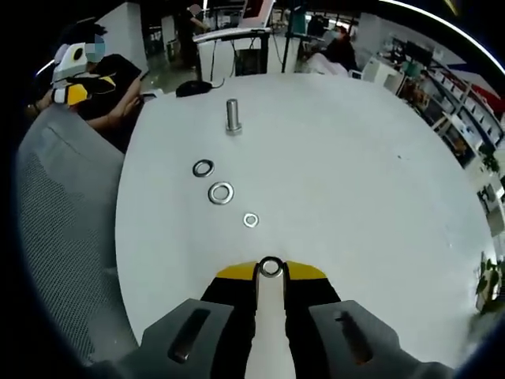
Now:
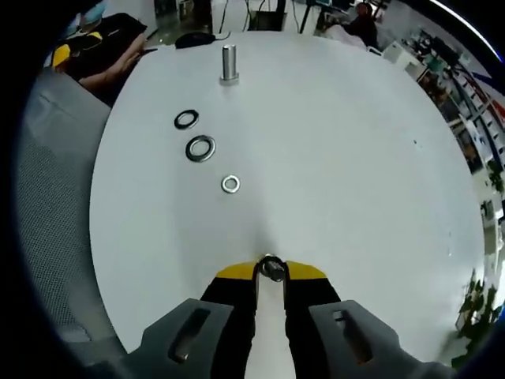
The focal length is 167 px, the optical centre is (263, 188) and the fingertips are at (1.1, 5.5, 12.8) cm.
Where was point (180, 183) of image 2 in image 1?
[206, 223]
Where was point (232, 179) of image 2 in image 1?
[251, 216]
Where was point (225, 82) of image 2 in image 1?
[230, 132]
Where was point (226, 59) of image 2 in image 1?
[230, 112]
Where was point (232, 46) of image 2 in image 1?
[234, 101]
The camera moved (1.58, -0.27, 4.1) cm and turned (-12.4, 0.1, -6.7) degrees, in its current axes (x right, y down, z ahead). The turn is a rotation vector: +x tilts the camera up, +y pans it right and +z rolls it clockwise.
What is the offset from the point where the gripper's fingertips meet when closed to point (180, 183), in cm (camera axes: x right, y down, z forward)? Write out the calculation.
Match in image 1: (206, 223)
Lens distortion: too large to triangulate
Depth ≈ 16.6 cm
Right of the camera ≈ -9.0 cm
Down from the camera ≈ -0.6 cm
From the fingertips = (right, down, depth) - fingertips = (-9.0, -0.6, 16.6) - (1.1, 5.5, 12.8) = (-10.1, -6.1, 3.8) cm
If I closed now, would that point be between the fingertips? no
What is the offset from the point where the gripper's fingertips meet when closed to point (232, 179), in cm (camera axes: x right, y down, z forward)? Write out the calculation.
Match in image 1: (251, 216)
Lens distortion: small
With the camera's turn undone = (251, 216) rotated by (12.4, -0.1, 6.7) degrees = (250, 178)
Shift in x = 250 - 232 = 18 px
Pixels from centre = 250 - 263 = -13 px
Depth = (focal length * move right - pixels from centre * move ahead) / shift = (167 * 1.58 - (-13) * 4.1) / 18 = (263.86 - (-53.3)) / 18 = 317.16 / 18 = 17.6 cm
Right of the camera = (x - centre x) * depth / focal length = (232 - 263) * 17.6 / 167 = -3.3 cm
Down from the camera = (y - centre y) * depth / focal length = (179 - 188) * 17.6 / 167 = -0.9 cm
From the fingertips = (right, down, depth) - fingertips = (-3.3, -0.9, 17.6) - (1.1, 5.5, 12.8) = (-4.4, -6.4, 4.8) cm
If I closed now, would that point be between the fingertips? no
